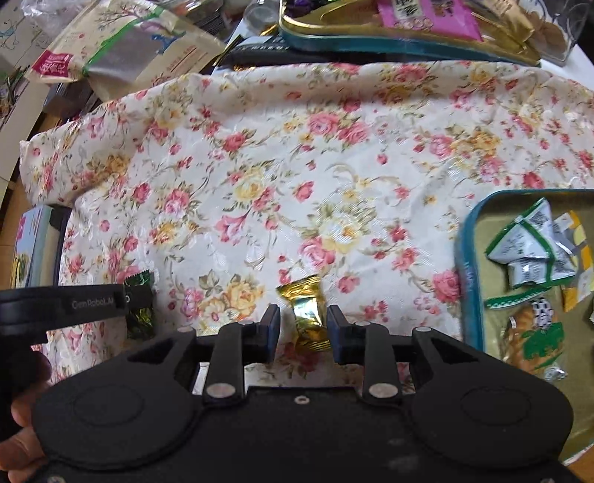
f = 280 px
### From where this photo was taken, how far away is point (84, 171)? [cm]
22.7

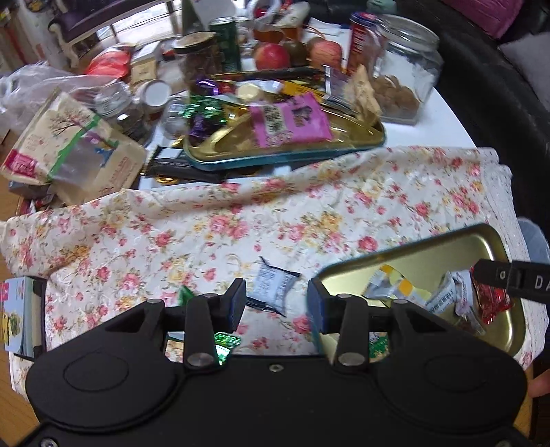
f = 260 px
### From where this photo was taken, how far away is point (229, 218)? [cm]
33.4

